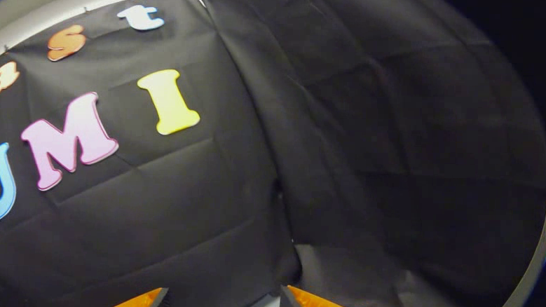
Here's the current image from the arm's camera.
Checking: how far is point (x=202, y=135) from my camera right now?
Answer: Roughly 852 mm.
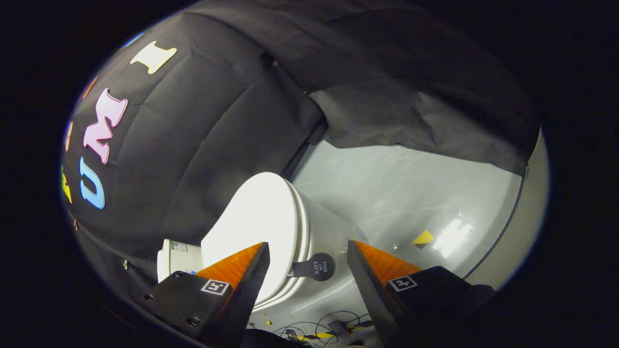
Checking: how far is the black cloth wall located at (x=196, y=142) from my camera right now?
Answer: Roughly 591 mm.
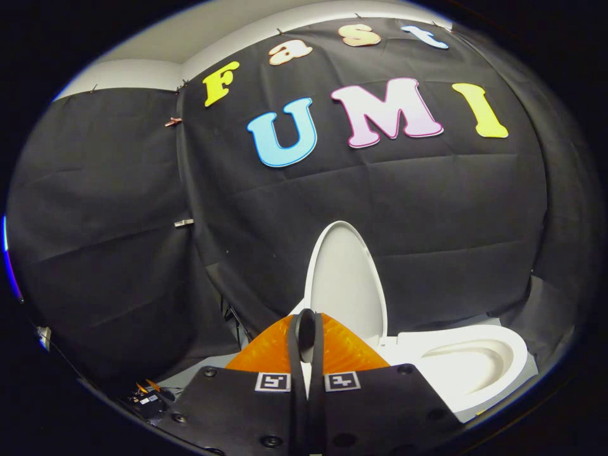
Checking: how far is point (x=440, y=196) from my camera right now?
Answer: Roughly 605 mm.
